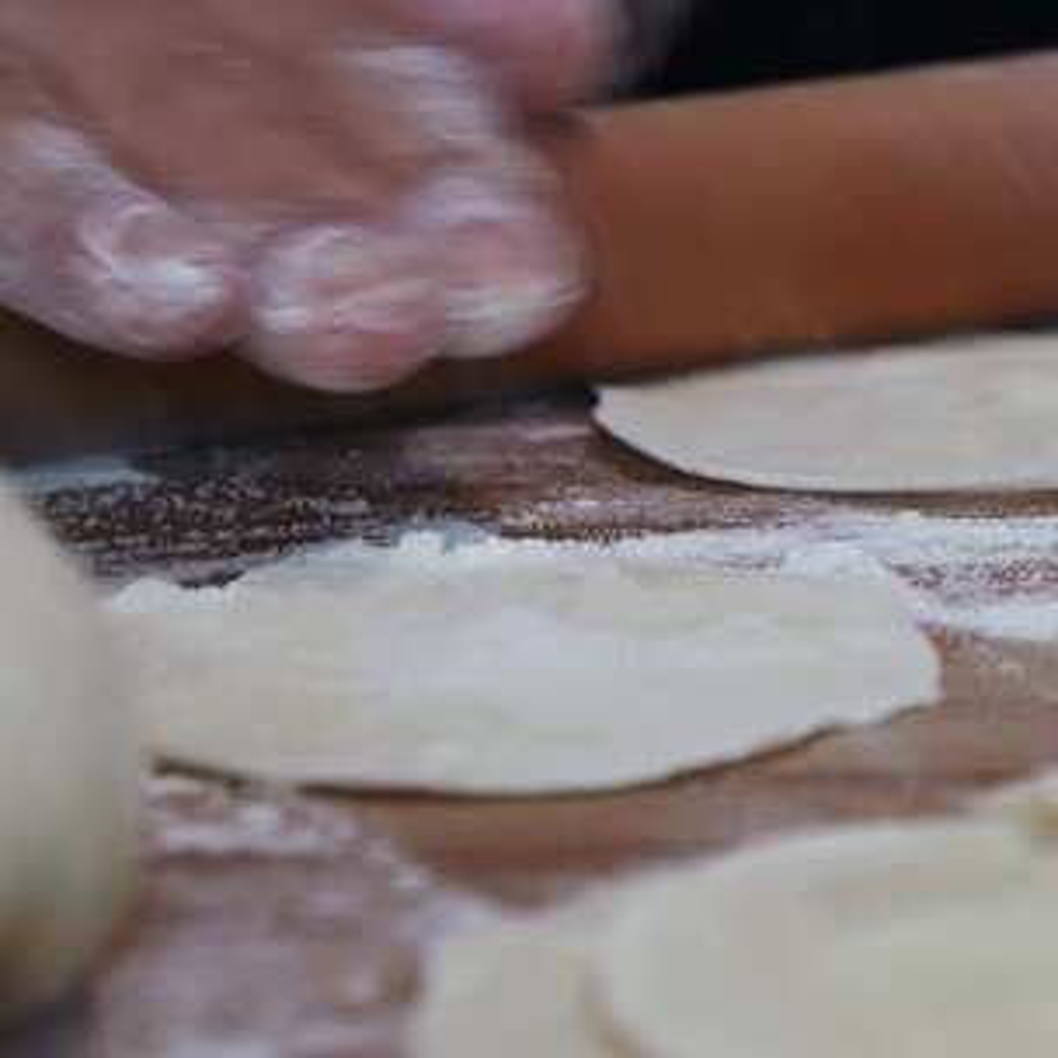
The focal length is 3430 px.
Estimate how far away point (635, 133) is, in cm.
47.4
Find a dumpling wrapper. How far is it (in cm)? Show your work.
Location: (506, 669)
Opposite edges: (137, 669), (937, 662)
Apparent span = √((937 - 137)² + (669 - 662)²) = 800 px
Actual span ≈ 8.5 cm
Distance from the camera = focal length · actual span / apparent span = 3430 · 8.5 / 800 = 36.4 cm
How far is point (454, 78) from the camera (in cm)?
40.9
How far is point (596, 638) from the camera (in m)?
0.371
